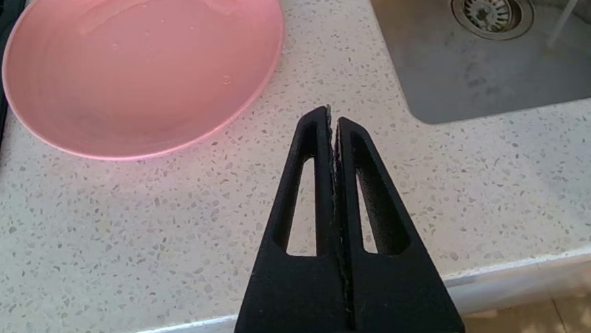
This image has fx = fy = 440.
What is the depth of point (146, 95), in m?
0.324
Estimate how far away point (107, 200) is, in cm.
29.0
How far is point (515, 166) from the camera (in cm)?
28.6
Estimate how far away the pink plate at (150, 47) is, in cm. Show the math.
Actual size ≈ 20.6 cm
Endpoints: (6, 96), (280, 4)
Size in pixels = √((280 - 6)² + (96 - 4)²) = 289 px
Depth = focal length × actual size / size in pixels = 440 × 20.6 / 289 = 31.4 cm
